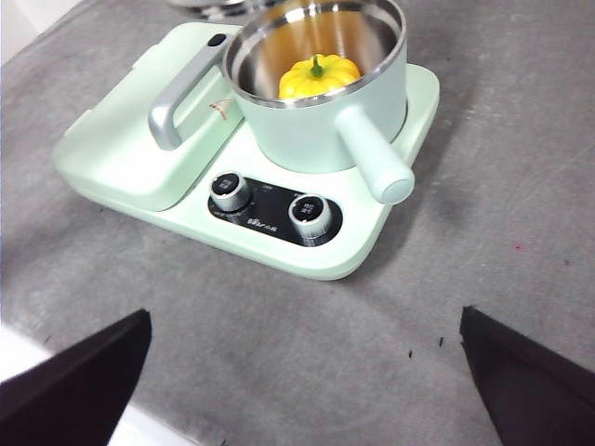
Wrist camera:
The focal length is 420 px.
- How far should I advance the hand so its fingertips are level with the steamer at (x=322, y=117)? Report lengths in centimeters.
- That'd be 23.2 centimeters.
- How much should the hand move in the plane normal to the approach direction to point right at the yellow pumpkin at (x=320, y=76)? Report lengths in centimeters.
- Shift 1.4 centimeters to the right and 5.7 centimeters up.
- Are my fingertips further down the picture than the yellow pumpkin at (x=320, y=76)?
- Yes.
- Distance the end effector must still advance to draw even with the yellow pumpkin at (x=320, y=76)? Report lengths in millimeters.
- Approx. 302 millimeters.
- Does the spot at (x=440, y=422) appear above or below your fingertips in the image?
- In the image, the spot at (x=440, y=422) is below the fingertips.
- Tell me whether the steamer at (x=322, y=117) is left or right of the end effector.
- Going by the photo, right.
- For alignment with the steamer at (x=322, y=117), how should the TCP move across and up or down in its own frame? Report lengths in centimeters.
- In gripper coordinates, pointing the fingers straight at the steamer at (x=322, y=117) calls for a shift of 1.3 centimeters to the right and 3.0 centimeters up.
